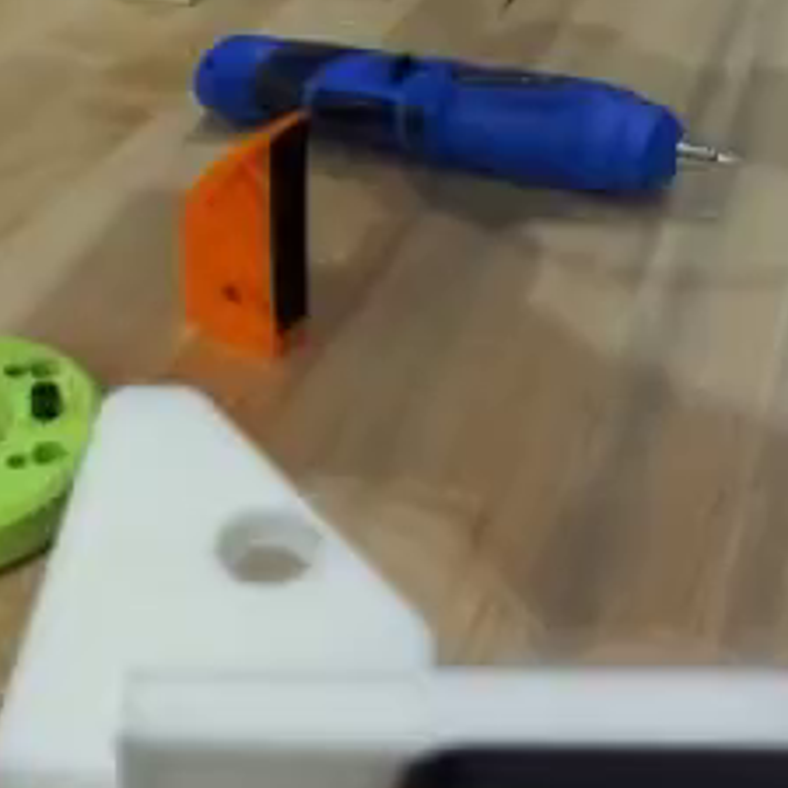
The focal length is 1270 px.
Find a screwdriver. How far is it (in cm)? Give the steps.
Position in the image: (520, 127)
Opposite edges: (194, 80), (731, 156)
Span in the image = sqrt((731 - 194)^2 + (156 - 80)^2) = 542 px
Physical span ≈ 23.5 cm
Depth = focal length * physical span / span in the image = 1270 * 23.5 / 542 = 55.1 cm
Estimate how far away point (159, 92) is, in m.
0.58
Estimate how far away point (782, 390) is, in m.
0.43
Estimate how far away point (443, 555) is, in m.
0.36
